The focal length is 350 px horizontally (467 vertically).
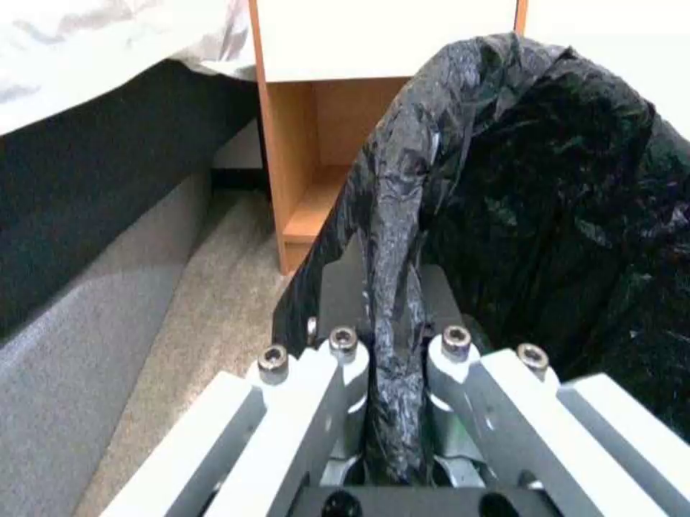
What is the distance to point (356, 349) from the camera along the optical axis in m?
0.092

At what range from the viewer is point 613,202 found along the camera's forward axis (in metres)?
0.190

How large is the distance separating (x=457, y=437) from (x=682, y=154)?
171 millimetres

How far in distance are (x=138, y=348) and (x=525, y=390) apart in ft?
1.855

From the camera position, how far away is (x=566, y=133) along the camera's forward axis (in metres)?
0.174

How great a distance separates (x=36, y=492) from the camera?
32.3cm

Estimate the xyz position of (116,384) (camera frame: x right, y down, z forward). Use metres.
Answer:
(-0.299, 0.126, 0.457)

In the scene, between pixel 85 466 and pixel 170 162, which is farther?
pixel 170 162

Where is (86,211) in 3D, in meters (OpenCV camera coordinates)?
(-0.256, -0.033, 0.346)

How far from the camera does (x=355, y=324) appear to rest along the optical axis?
0.097 m

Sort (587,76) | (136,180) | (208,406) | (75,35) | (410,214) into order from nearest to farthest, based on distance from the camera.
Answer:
1. (208,406)
2. (410,214)
3. (587,76)
4. (75,35)
5. (136,180)

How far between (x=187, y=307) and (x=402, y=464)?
63.1cm

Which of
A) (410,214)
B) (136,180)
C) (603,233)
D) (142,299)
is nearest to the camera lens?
(410,214)

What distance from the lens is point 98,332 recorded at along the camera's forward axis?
41.7 centimetres

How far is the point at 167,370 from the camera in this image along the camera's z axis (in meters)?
0.533

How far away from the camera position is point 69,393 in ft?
1.197

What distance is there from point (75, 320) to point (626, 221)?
48.3 cm

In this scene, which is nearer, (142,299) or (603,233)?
(603,233)

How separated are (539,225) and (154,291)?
56.1cm

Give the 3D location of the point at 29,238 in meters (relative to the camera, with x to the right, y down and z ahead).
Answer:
(-0.258, -0.011, 0.286)

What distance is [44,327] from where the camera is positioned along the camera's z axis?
0.331 m

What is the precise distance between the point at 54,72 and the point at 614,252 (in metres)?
0.383

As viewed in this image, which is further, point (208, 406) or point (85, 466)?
point (85, 466)
